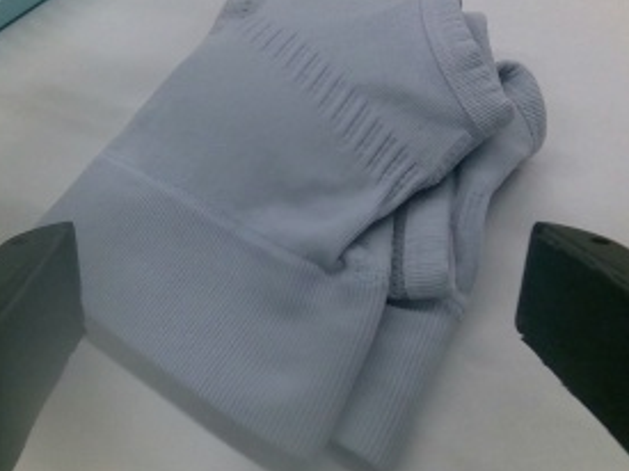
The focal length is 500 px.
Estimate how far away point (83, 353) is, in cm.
18.5
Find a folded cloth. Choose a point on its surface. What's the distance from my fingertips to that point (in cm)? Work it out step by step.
Where the fingertips would meet: at (292, 238), depth: about 11.2 cm
Folded cloth: at (307, 222), depth: about 16.3 cm
Ahead = object depth - fingertip depth = 16.3 - 11.2 = 5.1 cm
Right of the fingertips: about 0.9 cm
Down from the fingertips: about -0.2 cm
Distance = sqrt(ahead^2 + right^2 + down^2) = sqrt(5.1^2 + 0.9^2 + (-0.2)^2) = 5.2 cm
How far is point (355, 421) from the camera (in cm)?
14.2
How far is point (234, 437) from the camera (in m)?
0.158
